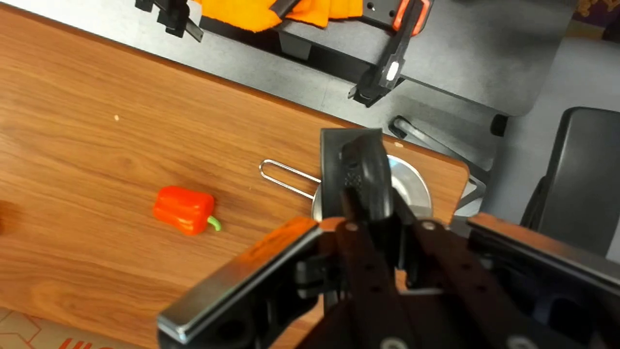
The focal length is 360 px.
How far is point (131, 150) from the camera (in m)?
0.40
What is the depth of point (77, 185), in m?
0.41
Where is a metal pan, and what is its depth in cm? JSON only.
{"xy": [408, 183], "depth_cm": 40.6}
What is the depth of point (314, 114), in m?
0.40
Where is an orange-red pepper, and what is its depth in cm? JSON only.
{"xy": [184, 205], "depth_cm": 37.6}
